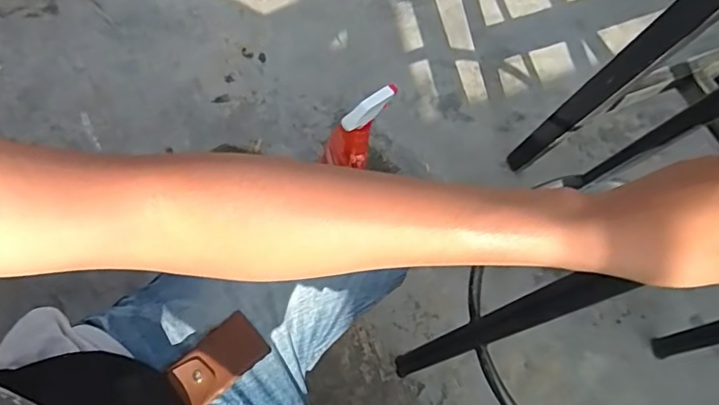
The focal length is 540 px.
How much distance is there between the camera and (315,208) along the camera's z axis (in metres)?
0.298

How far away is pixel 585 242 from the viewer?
1.045ft

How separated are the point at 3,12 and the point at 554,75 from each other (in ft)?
3.664

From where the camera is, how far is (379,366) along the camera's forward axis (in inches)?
34.14

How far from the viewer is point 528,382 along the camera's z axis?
0.890 meters

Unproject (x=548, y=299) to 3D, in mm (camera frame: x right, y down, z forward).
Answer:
(172, 91, 522)

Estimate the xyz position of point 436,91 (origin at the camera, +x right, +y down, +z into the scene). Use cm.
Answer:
(14.6, -21.8, 110.8)

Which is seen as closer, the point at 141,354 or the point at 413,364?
the point at 141,354

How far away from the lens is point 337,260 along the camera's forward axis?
322mm

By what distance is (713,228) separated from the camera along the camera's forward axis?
313 millimetres

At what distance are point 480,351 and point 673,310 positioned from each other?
0.517 meters

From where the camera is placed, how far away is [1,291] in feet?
2.544

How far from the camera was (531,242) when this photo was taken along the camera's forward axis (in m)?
0.316

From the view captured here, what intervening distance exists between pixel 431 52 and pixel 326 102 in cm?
25.7

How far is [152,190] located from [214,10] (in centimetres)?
94.4

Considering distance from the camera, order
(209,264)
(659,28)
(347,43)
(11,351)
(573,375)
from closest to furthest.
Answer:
(209,264)
(11,351)
(659,28)
(573,375)
(347,43)

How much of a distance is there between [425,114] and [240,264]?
82.7 cm

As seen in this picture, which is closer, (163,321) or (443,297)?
(163,321)

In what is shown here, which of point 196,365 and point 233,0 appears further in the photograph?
point 233,0

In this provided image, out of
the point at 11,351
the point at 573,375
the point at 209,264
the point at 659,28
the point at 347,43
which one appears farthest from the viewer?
the point at 347,43

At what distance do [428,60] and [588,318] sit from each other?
573 mm

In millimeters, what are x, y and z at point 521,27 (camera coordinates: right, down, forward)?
(334, -367, 1211)

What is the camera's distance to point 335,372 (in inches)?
33.43
